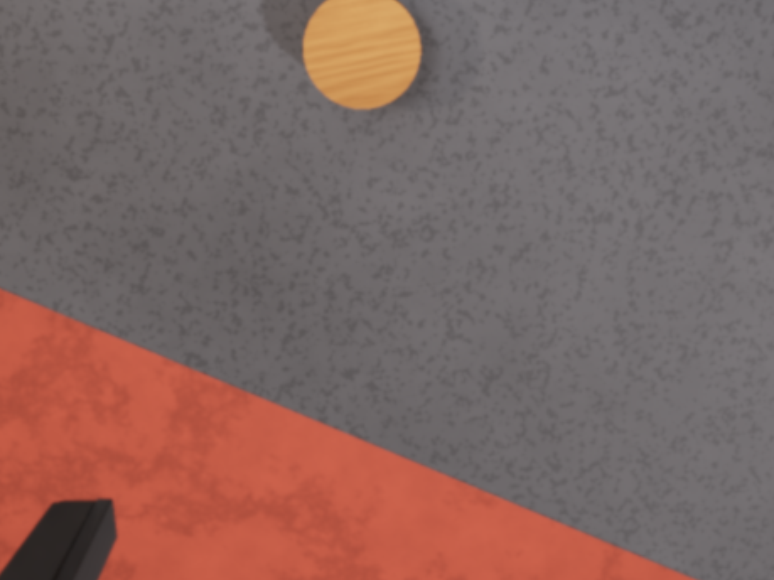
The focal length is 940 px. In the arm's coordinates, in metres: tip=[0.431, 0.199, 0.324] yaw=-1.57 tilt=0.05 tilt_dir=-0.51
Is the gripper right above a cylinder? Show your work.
Cylinder: at (361, 48)
Going straight down, the gripper lands at: (406, 106)
Error right in the image ~ -0.018 m
Error up in the image ~ 0.026 m
Image right, in the arm's axes = (cos(yaw), sin(yaw)) = (cos(-1.57), sin(-1.57)) = (0.001, -1.000)
Image up, in the arm's axes = (-sin(yaw), cos(yaw)) = (1.000, 0.001)
Move = error right * image right + error up * image up = -0.018 * (0.001, -1.000) + 0.026 * (1.000, 0.001) = (0.026, 0.018) m
Goal = tip + move = (0.431, 0.199) + (0.026, 0.018) = (0.457, 0.217) m
Length of the move = sqrt(0.026**2 + 0.018**2) = 0.032 m
Lined up (within 0.02 m)? 0.032 >= 0.02, so no
